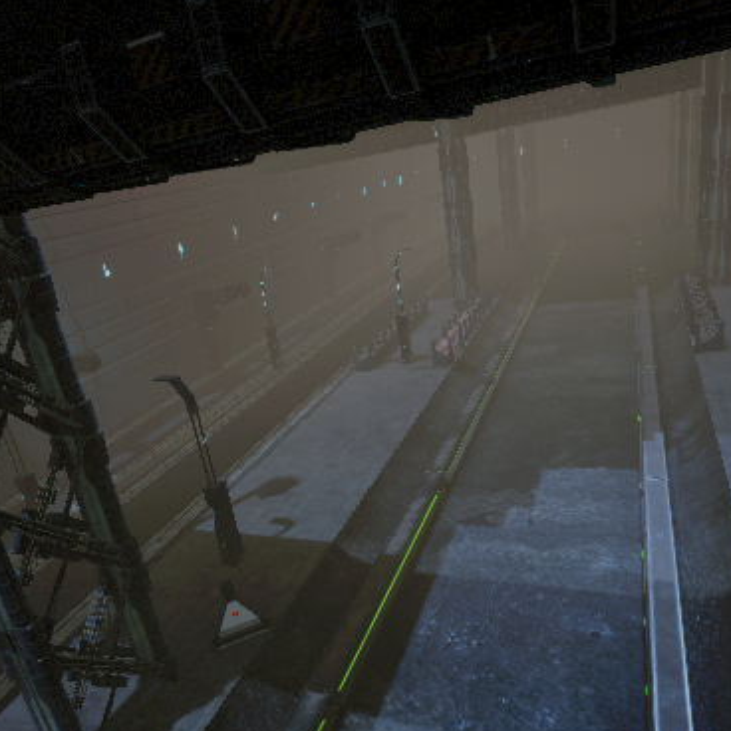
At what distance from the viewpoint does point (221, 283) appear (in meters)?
38.9

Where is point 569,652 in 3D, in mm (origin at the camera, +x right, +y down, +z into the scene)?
(4506, 6484, 14198)

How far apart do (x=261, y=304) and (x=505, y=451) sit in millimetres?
24056

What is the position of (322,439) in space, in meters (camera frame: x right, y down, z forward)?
(-1.81, 3.03, 25.05)

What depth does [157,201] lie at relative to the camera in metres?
33.6

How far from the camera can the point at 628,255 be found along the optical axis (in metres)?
54.9

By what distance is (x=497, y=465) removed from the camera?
23.2m

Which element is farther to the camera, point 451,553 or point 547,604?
point 451,553

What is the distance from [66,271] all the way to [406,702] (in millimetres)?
23340

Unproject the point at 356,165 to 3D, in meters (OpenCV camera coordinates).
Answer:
(-1.19, -17.91, 60.10)

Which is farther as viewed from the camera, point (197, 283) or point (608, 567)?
point (197, 283)

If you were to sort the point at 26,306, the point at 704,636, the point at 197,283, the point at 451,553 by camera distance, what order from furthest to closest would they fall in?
1. the point at 197,283
2. the point at 451,553
3. the point at 704,636
4. the point at 26,306

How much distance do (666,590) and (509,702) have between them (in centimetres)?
456

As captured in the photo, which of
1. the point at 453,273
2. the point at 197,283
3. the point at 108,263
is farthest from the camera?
the point at 453,273

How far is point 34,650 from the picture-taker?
388 inches

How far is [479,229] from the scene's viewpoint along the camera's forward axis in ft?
256

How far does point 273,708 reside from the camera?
13168 millimetres

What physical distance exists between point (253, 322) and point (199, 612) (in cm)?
2859

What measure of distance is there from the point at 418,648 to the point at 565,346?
23.4 meters

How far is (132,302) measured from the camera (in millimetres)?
31259

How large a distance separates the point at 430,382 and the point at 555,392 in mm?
5470

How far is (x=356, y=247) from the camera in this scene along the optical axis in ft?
195

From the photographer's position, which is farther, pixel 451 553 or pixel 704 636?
pixel 451 553
